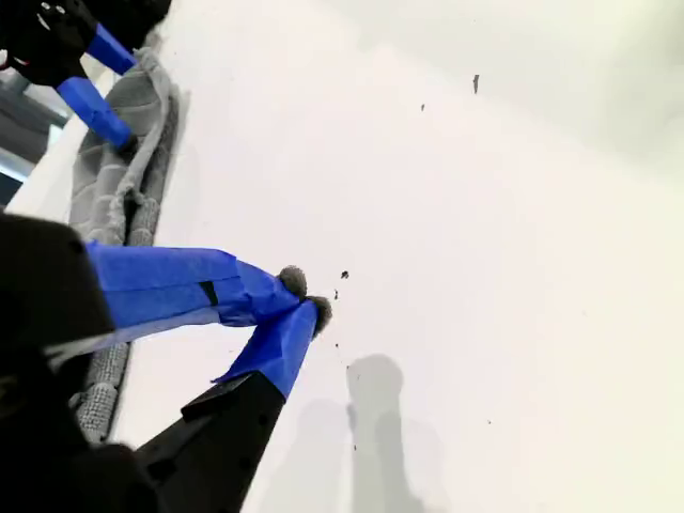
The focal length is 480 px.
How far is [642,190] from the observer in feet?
0.434

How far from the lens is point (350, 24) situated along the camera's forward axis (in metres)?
0.276

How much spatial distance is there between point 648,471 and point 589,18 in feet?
0.473

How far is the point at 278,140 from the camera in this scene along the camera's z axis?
27.0 centimetres

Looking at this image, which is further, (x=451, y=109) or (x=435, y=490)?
(x=451, y=109)

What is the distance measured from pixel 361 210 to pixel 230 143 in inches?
5.55

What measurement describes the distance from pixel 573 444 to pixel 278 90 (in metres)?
0.250

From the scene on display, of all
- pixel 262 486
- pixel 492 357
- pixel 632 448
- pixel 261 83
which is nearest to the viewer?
pixel 632 448

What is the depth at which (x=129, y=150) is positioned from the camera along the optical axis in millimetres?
400

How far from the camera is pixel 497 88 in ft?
0.596

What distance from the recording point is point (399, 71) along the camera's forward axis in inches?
8.88

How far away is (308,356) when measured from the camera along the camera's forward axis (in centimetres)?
18.6

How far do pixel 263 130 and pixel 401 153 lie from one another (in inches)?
4.55

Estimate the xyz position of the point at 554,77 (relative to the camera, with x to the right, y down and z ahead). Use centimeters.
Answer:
(7.2, -6.1, 16.7)

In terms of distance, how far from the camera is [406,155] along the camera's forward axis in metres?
0.198

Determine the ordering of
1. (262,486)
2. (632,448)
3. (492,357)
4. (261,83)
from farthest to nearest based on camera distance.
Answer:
1. (261,83)
2. (262,486)
3. (492,357)
4. (632,448)

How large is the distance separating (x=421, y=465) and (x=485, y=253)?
0.221ft

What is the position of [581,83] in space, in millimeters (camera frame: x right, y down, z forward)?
(77, -56, 159)

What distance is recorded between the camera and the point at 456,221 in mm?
168

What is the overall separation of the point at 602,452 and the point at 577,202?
69 millimetres

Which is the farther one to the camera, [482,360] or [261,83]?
[261,83]

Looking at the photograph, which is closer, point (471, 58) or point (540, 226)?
point (540, 226)

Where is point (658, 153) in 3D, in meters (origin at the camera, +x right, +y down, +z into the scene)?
(0.086, -0.028, 0.134)
